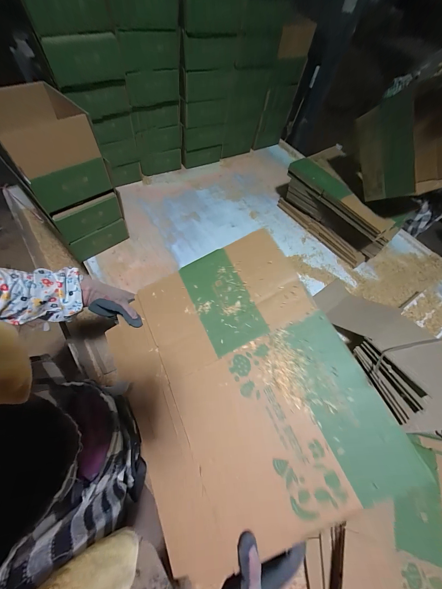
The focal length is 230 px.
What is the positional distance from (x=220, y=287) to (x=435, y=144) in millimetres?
769

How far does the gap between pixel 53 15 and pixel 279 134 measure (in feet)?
2.96

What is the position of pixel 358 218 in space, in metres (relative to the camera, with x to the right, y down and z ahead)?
(0.477, -0.262, 0.804)

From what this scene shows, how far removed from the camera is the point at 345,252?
0.89m

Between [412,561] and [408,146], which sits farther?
[408,146]

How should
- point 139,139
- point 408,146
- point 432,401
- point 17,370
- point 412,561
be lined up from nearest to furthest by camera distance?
1. point 17,370
2. point 412,561
3. point 432,401
4. point 408,146
5. point 139,139

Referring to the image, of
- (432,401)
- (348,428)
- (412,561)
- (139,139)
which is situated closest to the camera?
(348,428)

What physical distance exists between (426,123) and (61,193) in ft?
3.26

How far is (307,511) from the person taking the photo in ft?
0.95

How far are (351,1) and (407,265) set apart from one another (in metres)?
1.08

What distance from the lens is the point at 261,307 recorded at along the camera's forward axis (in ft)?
1.26

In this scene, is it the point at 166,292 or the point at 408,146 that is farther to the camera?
the point at 408,146

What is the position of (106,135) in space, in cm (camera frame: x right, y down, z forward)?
(-39.3, -54.4, 78.8)

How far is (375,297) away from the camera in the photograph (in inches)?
31.26

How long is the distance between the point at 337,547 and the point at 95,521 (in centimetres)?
41.2

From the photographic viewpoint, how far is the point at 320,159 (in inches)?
34.41

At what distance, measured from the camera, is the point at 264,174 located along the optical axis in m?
1.05

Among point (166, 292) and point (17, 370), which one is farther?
point (166, 292)

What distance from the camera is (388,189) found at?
0.68 m

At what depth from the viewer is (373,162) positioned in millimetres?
691

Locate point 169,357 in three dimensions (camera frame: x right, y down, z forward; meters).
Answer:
(-0.087, 0.108, 0.385)

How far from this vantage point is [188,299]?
0.41 meters

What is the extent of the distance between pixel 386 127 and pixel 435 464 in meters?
0.80
